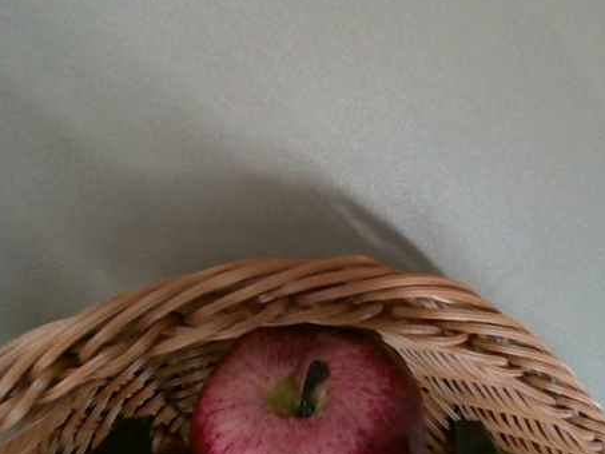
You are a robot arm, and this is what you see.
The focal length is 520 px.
Input: Which way, left or right, should the robot turn its wrist to bring the basket at pixel <42, 401> to the middle of the picture?
Output: left
Input: Would rotating the camera to the left push the basket at pixel <42, 401> further from the centre of view?
Output: no
